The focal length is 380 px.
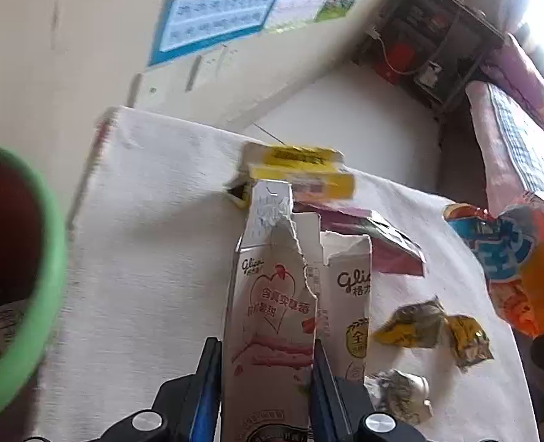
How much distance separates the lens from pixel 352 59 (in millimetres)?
2196

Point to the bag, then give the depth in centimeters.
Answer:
[535, 269], 15.9 centimeters

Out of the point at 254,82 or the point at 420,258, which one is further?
the point at 254,82

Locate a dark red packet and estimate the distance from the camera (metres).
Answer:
[381, 239], 0.323 metres

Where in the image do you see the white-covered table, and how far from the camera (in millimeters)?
(153,226), 302 millimeters

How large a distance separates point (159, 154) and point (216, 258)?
0.415 feet

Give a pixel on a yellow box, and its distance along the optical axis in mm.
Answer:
(301, 171), 348 mm

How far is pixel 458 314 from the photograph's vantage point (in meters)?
0.403

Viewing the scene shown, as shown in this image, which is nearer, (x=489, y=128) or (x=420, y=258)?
(x=420, y=258)

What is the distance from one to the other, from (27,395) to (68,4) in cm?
38.2

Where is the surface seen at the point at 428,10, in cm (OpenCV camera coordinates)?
(100.1, -138.8, 203.0)

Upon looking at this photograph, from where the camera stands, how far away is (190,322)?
0.866 ft

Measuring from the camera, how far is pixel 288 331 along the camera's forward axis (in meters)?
0.100

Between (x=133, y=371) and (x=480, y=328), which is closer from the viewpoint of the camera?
(x=133, y=371)

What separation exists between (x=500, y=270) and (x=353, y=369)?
11.0 centimetres

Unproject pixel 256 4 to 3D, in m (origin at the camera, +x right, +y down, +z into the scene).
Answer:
(-0.030, -0.469, 0.722)

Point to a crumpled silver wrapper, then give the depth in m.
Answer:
(399,393), 0.253 m

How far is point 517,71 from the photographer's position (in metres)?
1.693

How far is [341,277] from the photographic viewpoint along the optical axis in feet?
0.406

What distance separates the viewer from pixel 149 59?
21.36 inches

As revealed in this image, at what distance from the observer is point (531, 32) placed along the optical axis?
1852 millimetres

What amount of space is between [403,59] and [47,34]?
2.265 m
